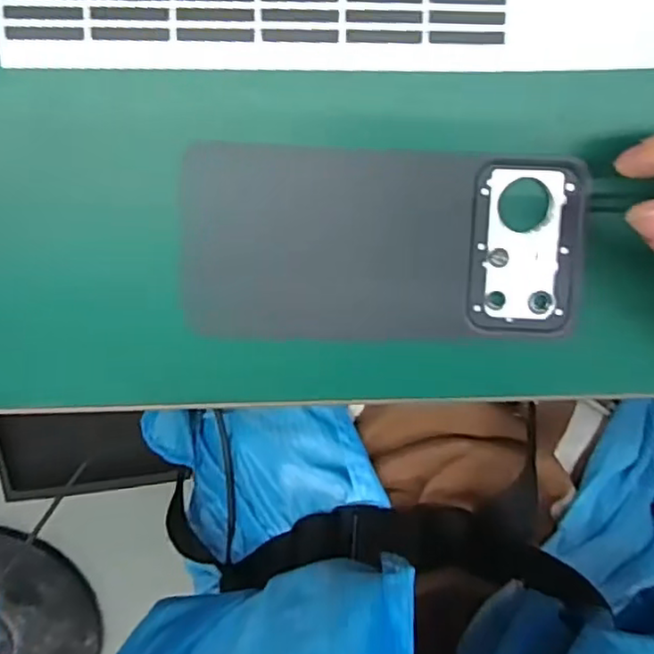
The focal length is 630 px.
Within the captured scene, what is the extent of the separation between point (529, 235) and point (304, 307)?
0.097 m

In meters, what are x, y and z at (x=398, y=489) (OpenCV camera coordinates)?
(0.045, 0.097, 0.396)

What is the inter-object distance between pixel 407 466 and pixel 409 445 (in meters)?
0.013

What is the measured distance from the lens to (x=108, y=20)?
232 mm

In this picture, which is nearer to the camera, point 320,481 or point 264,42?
point 264,42

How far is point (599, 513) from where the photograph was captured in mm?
409

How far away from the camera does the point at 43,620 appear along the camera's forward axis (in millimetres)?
1142

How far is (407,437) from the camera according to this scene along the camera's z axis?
41.4 cm

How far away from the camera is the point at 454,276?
251 millimetres

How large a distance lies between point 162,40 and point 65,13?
3.7 centimetres

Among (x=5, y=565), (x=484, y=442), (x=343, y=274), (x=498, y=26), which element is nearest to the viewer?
(x=498, y=26)

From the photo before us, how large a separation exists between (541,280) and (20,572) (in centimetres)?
114.7

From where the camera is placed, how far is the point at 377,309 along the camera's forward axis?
263 millimetres

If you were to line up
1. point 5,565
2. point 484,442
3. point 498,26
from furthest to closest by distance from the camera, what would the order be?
1. point 5,565
2. point 484,442
3. point 498,26

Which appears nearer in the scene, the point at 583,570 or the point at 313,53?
the point at 313,53

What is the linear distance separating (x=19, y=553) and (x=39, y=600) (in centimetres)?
8.2

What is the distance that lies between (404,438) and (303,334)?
0.170 m

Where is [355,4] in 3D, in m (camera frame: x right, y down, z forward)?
(0.011, -0.121, 0.225)

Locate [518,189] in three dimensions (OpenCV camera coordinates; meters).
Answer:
(0.076, -0.054, 0.239)

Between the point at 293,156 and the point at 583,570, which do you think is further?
the point at 583,570

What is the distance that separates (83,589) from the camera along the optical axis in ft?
3.803

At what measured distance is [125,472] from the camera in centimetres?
78.6

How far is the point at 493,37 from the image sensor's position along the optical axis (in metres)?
0.225
